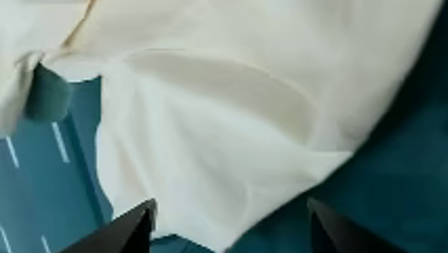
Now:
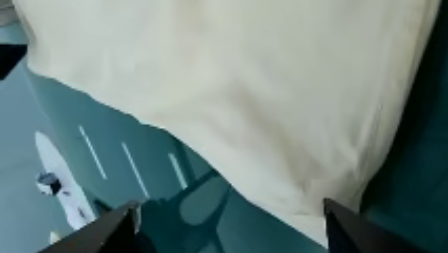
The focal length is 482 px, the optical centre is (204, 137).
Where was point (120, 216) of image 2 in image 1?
on the gripper
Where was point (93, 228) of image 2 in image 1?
on the gripper
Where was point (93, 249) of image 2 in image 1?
on the gripper
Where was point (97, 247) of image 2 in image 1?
on the gripper
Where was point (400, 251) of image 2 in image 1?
on the gripper
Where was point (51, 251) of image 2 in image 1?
on the gripper
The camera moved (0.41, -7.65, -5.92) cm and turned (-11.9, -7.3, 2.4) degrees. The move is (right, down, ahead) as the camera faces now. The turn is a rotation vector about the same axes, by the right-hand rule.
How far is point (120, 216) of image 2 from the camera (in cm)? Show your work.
In image 1: it moves with the camera, so can't triangulate
Depth ≈ 15.1 cm
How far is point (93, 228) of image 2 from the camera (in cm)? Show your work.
In image 1: it moves with the camera, so can't triangulate
Depth ≈ 14.1 cm
